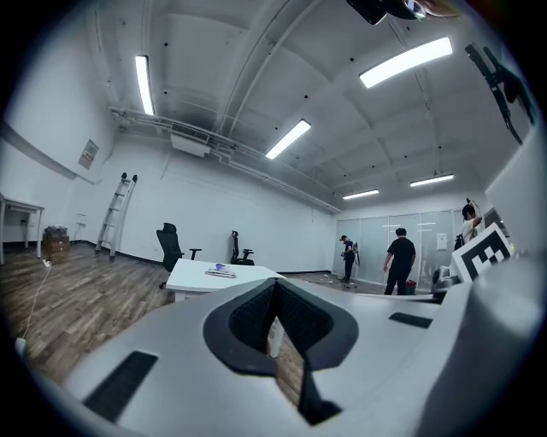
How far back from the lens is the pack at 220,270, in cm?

85.6 centimetres

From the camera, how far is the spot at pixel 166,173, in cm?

255.5 centimetres

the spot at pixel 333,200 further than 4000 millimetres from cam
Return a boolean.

true

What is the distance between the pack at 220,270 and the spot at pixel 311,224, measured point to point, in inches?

172.1 inches

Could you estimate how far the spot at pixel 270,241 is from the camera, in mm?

3867 millimetres

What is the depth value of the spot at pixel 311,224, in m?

4.832 metres

